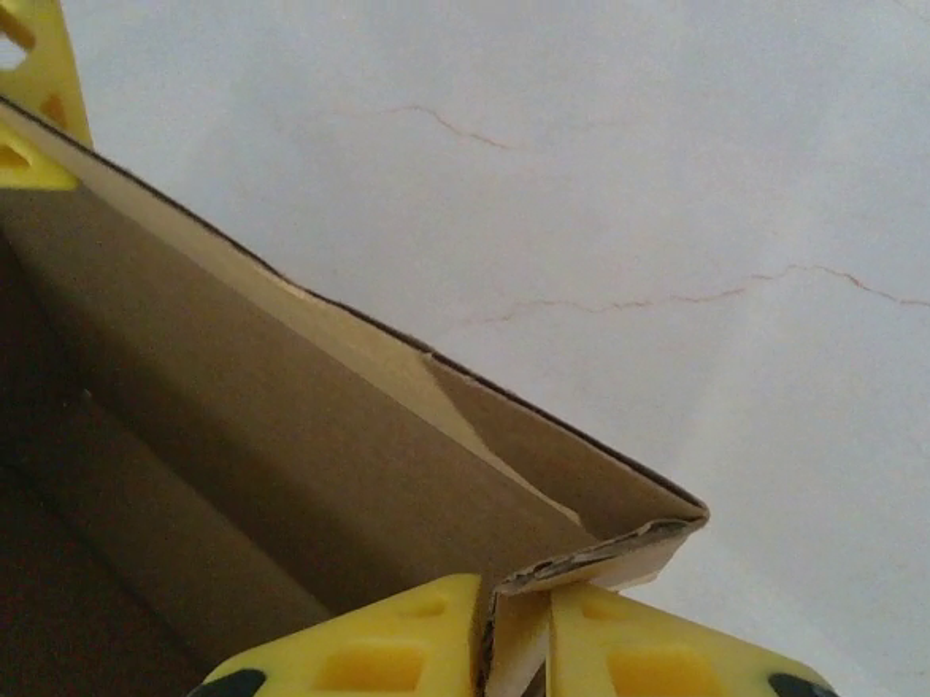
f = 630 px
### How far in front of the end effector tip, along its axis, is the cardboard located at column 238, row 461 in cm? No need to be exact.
11 cm

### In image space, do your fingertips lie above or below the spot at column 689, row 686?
above

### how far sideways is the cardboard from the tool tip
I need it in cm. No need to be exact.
left 9 cm

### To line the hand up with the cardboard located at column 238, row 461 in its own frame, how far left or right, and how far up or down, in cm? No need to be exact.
left 9 cm, down 5 cm

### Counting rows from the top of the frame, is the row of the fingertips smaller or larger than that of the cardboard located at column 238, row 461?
larger

